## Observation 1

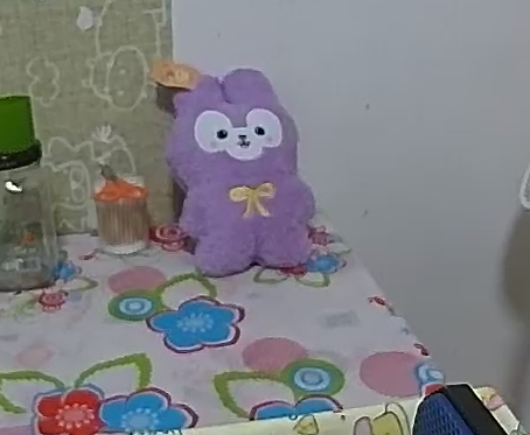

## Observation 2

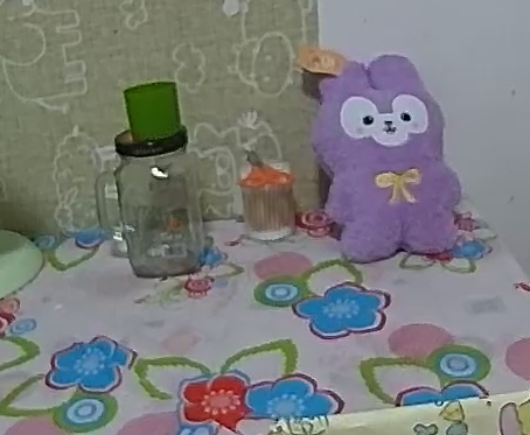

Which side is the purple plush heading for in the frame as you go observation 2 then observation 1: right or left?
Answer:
left
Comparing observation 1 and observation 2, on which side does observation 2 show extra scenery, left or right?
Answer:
left
